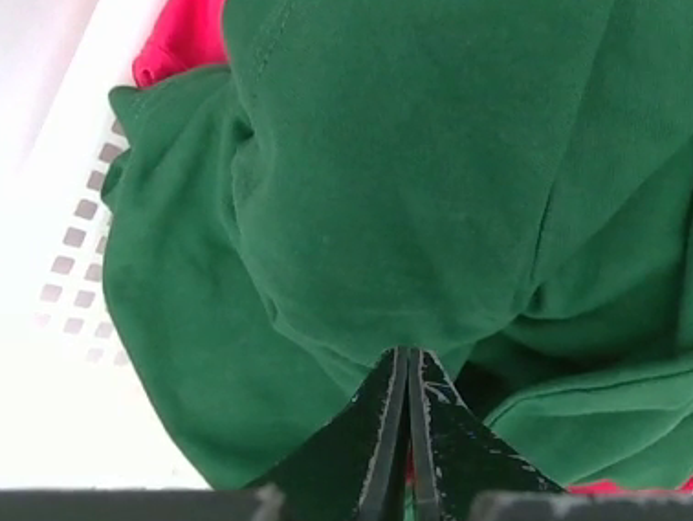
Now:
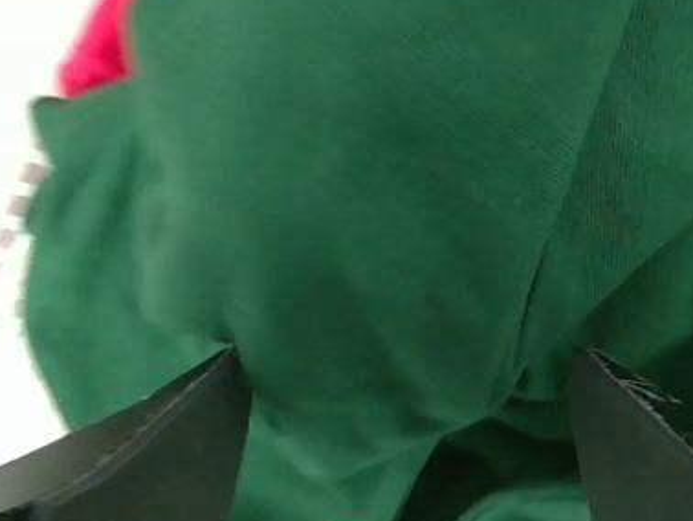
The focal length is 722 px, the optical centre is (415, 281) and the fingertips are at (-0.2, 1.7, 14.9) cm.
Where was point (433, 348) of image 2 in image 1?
[470, 260]
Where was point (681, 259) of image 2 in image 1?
[659, 196]
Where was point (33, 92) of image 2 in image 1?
[109, 83]
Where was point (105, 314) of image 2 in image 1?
[173, 271]
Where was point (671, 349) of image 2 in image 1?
[654, 276]
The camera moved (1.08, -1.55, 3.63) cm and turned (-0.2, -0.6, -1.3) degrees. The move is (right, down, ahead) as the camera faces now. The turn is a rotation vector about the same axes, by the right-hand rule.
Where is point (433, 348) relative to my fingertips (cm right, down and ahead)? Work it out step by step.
Same point in image 1: (470, 260)
Lens distortion: small
Without the rotation = (470, 260) rotated by (0.2, 0.6, 1.3) degrees = (478, 259)
Disparity in y = 259 - 348 = -89 px
Pixels from centre = 259 - 281 = -22 px
Depth = (focal length × move down - pixels from centre × move ahead) / disparity = (722 × (-1.55) - (-22) × 3.63) / (-89) = (-1119.1 - (-79.86)) / (-89) = -1039.24 / (-89) = 11.7 cm
Right of the camera = (x - centre x) × depth / focal length = (433 - 415) × 11.7 / 722 = 0.3 cm
Down from the camera = (y - centre y) × depth / focal length = (348 - 281) × 11.7 / 722 = 1.1 cm
Offset = (right, down, depth) - fingertips = (0.3, 1.1, 11.7) - (-0.2, 1.7, 14.9) = (0.5, -0.6, -3.2) cm
Between the fingers? no
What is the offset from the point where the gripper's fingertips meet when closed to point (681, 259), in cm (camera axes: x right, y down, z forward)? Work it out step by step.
Same point in image 1: (659, 196)
Lens distortion: small
Without the rotation = (659, 196) rotated by (0.2, 0.6, 1.3) degrees = (669, 199)
Disparity in y = 199 - 259 = -60 px
Pixels from centre = 199 - 281 = -82 px
Depth = (focal length × move down - pixels from centre × move ahead) / disparity = (722 × (-1.55) - (-82) × 3.63) / (-60) = (-1119.1 - (-297.66)) / (-60) = -821.44 / (-60) = 13.7 cm
Right of the camera = (x - centre x) × depth / focal length = (681 - 415) × 13.7 / 722 = 5.0 cm
Down from the camera = (y - centre y) × depth / focal length = (259 - 281) × 13.7 / 722 = -0.4 cm
Offset = (right, down, depth) - fingertips = (5.0, -0.4, 13.7) - (-0.2, 1.7, 14.9) = (5.2, -2.1, -1.2) cm
Between the fingers? no
